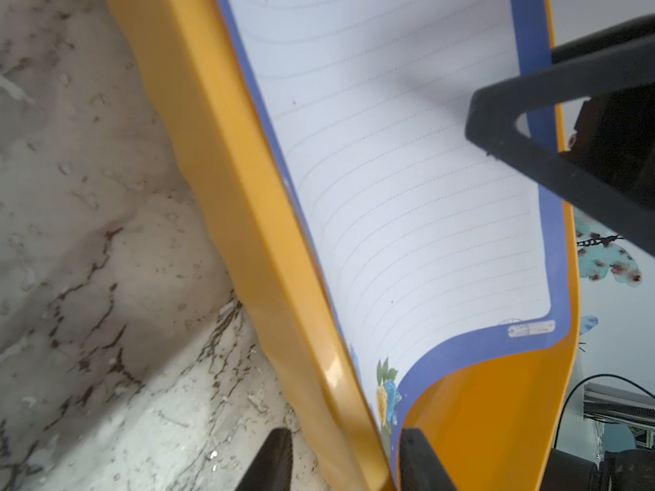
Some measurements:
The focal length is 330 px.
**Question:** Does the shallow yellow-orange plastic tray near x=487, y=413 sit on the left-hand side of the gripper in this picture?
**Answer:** No.

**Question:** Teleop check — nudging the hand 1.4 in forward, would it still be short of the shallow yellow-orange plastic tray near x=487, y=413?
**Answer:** Yes.

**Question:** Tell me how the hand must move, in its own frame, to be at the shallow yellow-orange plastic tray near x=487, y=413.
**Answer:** 3.8 in right, 3.9 in down, 3.5 in forward.

